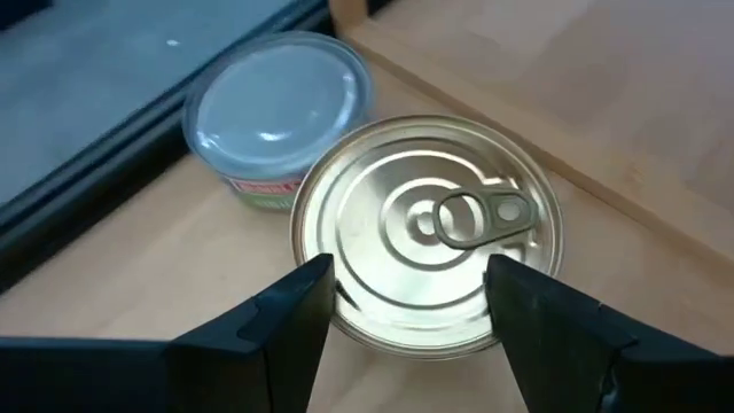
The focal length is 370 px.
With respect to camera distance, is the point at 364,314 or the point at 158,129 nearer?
the point at 364,314

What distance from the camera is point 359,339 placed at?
103 millimetres

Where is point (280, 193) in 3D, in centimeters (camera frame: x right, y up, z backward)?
(-3.8, 0.7, -15.8)

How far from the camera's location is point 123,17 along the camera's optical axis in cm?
27.0

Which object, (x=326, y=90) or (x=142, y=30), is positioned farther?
(x=142, y=30)

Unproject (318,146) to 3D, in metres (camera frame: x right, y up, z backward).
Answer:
(-0.021, 0.025, -0.147)

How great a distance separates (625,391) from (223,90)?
174 mm

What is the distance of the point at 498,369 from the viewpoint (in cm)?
13.1

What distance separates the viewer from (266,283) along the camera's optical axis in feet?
0.514

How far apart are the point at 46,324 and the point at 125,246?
0.142 feet

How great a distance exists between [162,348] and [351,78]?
14.6 cm

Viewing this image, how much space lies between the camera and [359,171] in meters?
0.124

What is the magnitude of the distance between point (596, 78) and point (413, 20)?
108 mm

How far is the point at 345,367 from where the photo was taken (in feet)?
0.452

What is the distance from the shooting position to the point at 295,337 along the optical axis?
0.074 m

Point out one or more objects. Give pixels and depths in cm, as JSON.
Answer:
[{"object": "gold pull-tab can", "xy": [427, 241], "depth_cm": 11.3}, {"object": "silver-topped can", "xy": [281, 109], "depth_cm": 16.0}]

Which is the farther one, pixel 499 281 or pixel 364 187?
pixel 364 187

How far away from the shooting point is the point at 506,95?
188 millimetres
